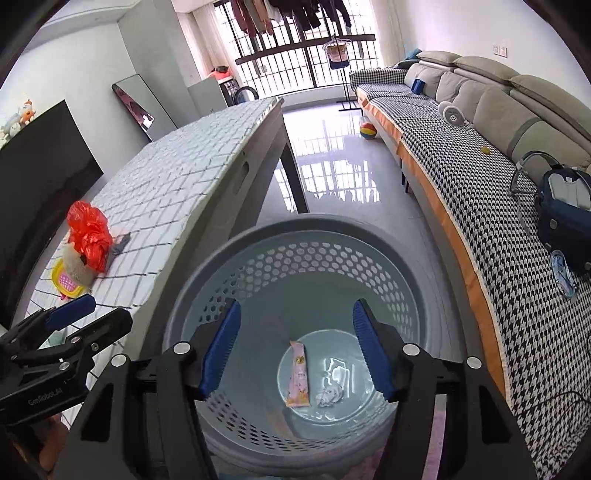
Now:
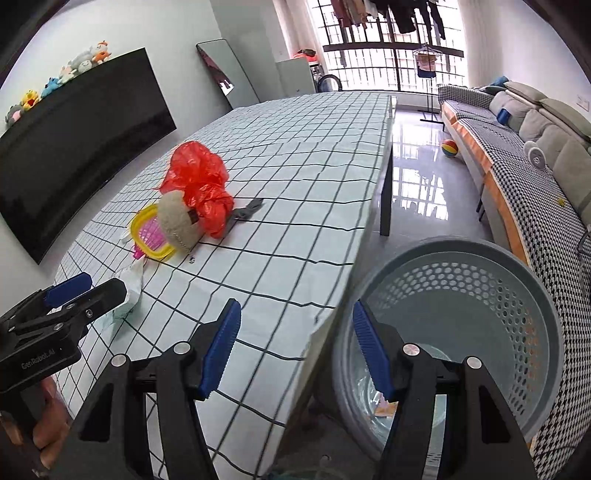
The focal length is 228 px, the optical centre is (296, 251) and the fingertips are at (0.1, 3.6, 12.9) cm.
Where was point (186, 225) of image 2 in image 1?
[80, 267]
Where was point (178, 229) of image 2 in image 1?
[75, 271]
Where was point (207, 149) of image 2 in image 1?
[87, 205]
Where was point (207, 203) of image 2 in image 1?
[87, 248]
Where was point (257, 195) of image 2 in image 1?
[129, 230]
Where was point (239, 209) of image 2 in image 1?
[113, 246]
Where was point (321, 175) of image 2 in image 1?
[172, 200]
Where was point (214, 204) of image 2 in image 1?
[92, 247]
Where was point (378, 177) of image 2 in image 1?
[217, 186]
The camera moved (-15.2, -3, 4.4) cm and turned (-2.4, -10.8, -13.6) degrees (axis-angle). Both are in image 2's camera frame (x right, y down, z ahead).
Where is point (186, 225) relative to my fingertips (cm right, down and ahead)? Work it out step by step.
In image 1: (80, 267)
Lens distortion: too large to triangulate
Depth by eye ≈ 24.1 cm
Right of the camera ≈ -12.8 cm
Down from the camera ≈ -3.1 cm
Offset = (right, down, depth) - fingertips = (-12.8, -3.1, 24.1) - (0.1, 3.6, 12.9) = (-12.9, -6.7, 11.2) cm
Between the fingers? no
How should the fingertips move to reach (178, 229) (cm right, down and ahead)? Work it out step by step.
In image 1: (75, 271)
Lens distortion: too large to triangulate
Depth by eye ≈ 23.4 cm
Right of the camera ≈ -13.5 cm
Down from the camera ≈ -2.6 cm
Offset = (right, down, depth) - fingertips = (-13.5, -2.6, 23.4) - (0.1, 3.6, 12.9) = (-13.6, -6.2, 10.5) cm
Between the fingers? no
